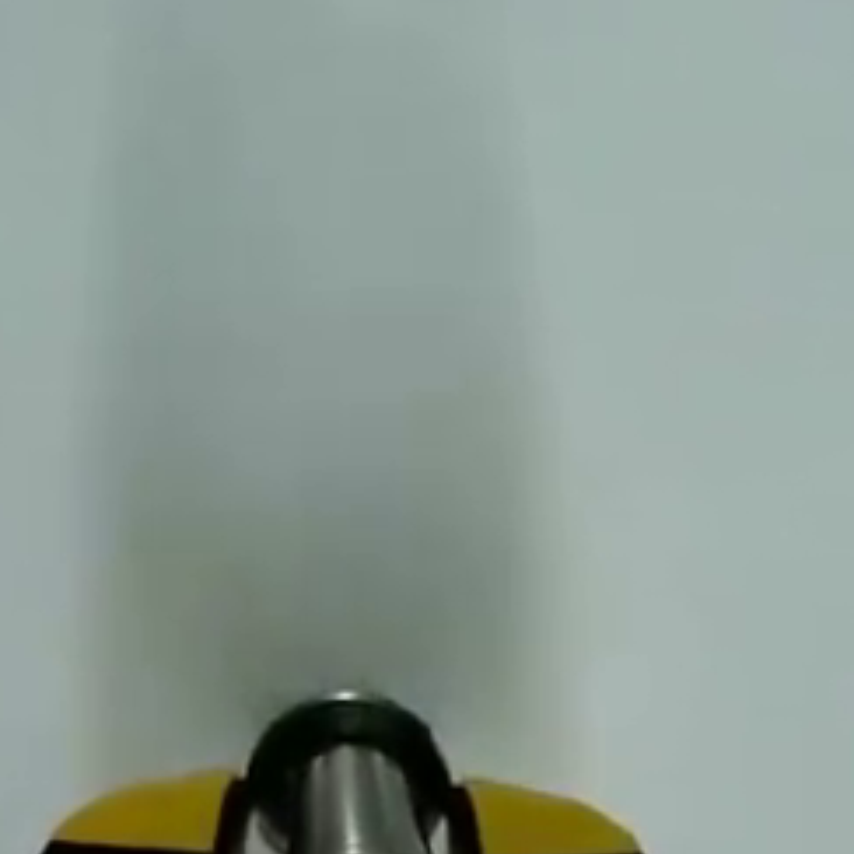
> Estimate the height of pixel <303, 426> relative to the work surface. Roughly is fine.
It's 0 mm up.
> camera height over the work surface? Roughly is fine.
The camera is at 141 mm.
